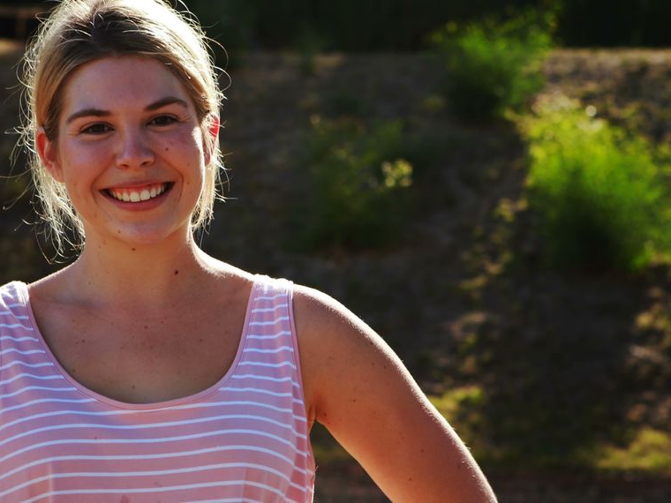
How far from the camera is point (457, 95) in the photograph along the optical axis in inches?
430

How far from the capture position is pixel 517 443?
709 centimetres

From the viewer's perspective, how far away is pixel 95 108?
1822mm

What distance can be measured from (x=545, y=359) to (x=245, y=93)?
4.84 metres

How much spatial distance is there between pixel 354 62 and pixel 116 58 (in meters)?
10.9

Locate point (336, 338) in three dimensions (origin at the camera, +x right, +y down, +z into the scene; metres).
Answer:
(0.00, 0.14, 1.86)

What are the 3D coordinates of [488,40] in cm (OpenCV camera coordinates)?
(159, -219, 1195)

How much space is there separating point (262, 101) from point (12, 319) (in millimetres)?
9653

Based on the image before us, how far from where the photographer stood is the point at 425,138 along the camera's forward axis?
10355 mm

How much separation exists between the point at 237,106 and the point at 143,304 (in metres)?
9.55

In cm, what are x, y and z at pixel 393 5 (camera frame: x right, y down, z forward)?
(71, -301, 1407)

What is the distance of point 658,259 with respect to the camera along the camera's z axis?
359 inches

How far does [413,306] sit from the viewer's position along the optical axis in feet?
28.4

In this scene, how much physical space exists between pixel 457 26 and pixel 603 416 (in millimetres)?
7487

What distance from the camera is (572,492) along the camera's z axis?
6.69 m

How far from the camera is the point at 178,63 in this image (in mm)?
1856

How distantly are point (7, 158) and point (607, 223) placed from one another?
543cm

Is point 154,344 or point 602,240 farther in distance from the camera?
point 602,240

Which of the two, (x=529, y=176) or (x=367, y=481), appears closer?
(x=367, y=481)

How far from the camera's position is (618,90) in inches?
449

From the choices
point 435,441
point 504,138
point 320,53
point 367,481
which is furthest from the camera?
point 320,53

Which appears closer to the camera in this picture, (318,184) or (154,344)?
(154,344)

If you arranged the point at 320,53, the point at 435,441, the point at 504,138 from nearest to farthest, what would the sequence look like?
1. the point at 435,441
2. the point at 504,138
3. the point at 320,53
